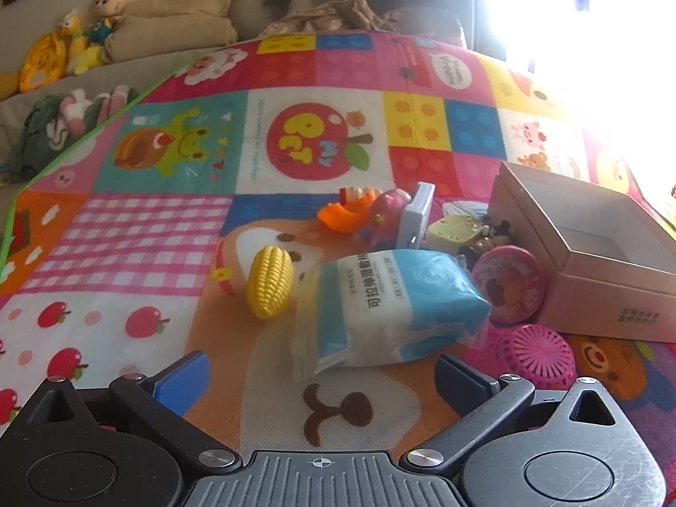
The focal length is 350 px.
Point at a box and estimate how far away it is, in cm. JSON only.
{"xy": [617, 278], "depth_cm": 19.5}
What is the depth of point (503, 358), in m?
0.19
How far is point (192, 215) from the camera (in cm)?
36.6
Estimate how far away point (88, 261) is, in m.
0.29
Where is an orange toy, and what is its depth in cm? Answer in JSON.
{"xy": [346, 216], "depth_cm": 31.5}
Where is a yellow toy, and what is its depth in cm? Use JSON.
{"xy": [270, 276], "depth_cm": 23.6}
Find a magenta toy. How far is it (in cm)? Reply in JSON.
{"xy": [386, 210], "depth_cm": 28.9}
